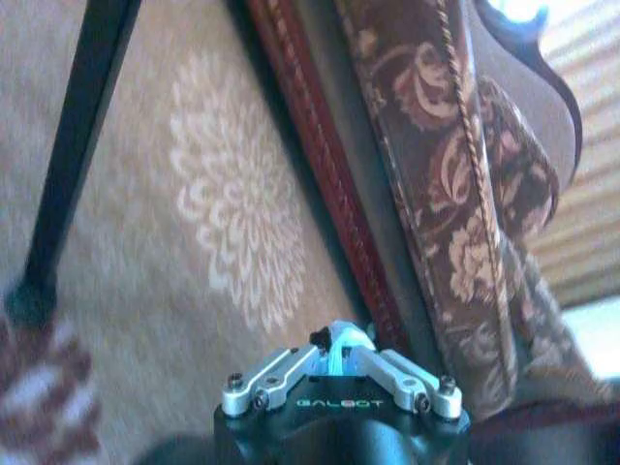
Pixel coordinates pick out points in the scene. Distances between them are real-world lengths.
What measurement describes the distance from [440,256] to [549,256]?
2483 mm

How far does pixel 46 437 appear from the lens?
26.4 centimetres

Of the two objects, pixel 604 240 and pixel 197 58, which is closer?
pixel 197 58

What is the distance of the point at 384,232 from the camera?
856 mm

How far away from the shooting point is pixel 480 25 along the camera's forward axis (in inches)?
54.00

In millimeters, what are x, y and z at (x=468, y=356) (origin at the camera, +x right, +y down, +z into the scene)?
(452, 265, 922)

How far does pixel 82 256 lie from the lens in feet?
1.07

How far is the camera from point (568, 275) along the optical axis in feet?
8.79

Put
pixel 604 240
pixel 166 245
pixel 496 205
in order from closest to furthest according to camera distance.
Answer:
pixel 166 245 < pixel 496 205 < pixel 604 240

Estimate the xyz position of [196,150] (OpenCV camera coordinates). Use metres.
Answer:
(-0.193, -0.105, 0.515)

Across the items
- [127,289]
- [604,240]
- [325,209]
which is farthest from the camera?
[604,240]

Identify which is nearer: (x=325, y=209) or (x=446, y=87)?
(x=446, y=87)

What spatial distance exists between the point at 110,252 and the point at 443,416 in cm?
36.2

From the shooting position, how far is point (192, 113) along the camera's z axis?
52.5 centimetres

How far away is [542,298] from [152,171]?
1.53 m

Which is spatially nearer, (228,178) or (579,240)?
(228,178)

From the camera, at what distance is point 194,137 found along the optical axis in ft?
1.69

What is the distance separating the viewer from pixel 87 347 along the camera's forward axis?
31.0 centimetres

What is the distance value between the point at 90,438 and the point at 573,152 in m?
2.09

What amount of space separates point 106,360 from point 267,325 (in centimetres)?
30.4

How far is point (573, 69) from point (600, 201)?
2.818ft

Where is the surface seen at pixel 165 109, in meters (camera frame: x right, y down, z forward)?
(-0.223, -0.142, 0.471)

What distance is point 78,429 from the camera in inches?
11.35
